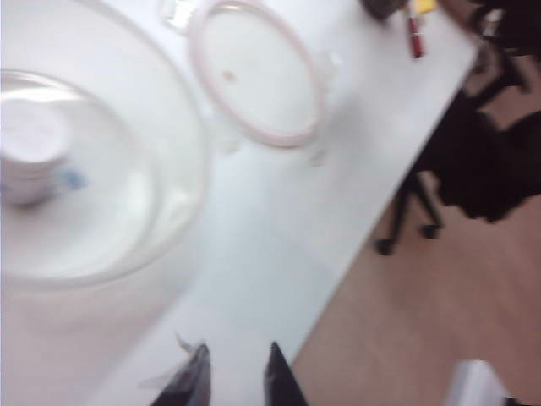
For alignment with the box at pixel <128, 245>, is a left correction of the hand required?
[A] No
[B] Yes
B
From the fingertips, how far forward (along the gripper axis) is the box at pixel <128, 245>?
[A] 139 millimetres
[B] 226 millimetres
A
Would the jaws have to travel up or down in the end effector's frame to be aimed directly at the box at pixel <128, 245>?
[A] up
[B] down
B
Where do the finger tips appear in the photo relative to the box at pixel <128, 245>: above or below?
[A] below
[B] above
A
